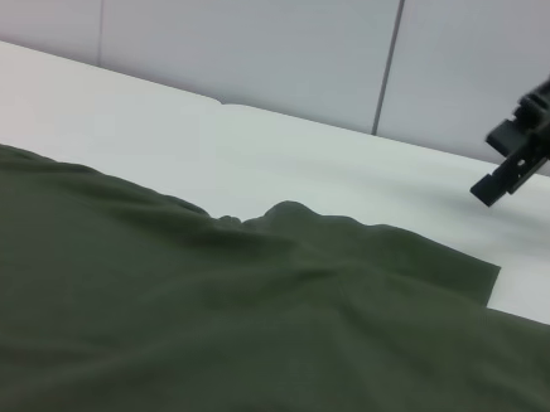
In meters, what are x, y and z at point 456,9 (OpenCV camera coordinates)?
(0.193, -0.211, 0.839)

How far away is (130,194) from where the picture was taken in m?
0.59

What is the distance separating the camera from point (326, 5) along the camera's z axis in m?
0.89

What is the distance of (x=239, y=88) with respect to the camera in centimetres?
95.8

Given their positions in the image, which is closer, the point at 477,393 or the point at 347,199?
the point at 477,393

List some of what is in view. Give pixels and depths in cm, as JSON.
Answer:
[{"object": "grey panelled wall", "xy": [256, 1], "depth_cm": 91.6}]

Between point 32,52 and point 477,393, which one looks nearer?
point 477,393

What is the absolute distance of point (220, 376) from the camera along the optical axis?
0.39 metres

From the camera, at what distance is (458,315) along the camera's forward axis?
489mm

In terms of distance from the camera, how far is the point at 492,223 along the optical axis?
672 millimetres

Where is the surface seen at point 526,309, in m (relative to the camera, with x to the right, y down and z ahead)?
(0.169, 0.070, 0.526)

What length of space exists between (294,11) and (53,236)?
0.49m

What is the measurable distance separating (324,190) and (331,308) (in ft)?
0.75

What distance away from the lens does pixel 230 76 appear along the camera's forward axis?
3.140ft

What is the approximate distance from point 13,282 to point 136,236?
106 mm

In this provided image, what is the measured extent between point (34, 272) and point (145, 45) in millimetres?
579

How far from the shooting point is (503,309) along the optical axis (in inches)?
20.55

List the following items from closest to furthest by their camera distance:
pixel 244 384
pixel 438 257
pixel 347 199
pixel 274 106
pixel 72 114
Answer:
pixel 244 384
pixel 438 257
pixel 347 199
pixel 72 114
pixel 274 106
